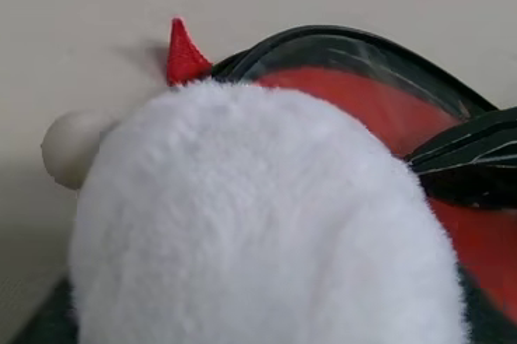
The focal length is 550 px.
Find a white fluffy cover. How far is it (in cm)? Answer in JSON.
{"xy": [265, 311], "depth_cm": 5.7}
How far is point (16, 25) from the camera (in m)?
0.172
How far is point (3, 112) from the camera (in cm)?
14.8
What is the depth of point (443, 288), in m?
0.064
